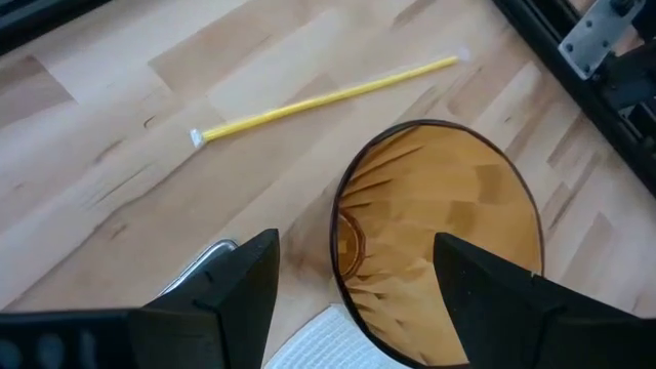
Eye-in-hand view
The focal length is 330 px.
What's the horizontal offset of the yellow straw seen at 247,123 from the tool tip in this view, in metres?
left: 0.076

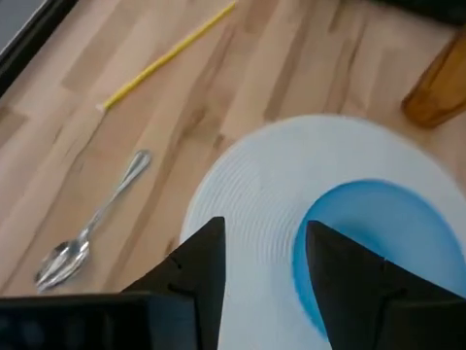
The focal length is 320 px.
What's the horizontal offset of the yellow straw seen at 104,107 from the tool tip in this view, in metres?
left: 0.185

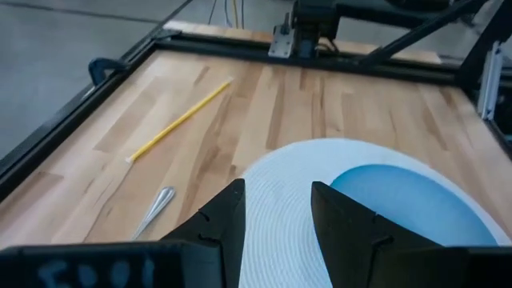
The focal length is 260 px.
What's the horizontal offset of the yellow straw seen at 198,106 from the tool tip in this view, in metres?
left: 0.124

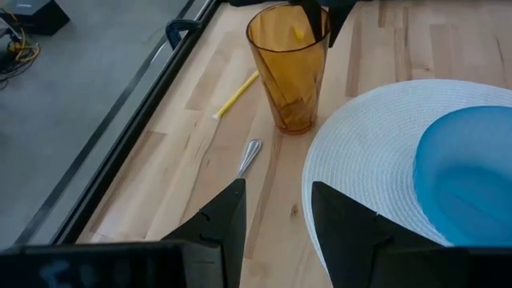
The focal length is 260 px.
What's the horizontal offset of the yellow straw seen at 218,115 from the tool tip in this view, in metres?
left: 0.077

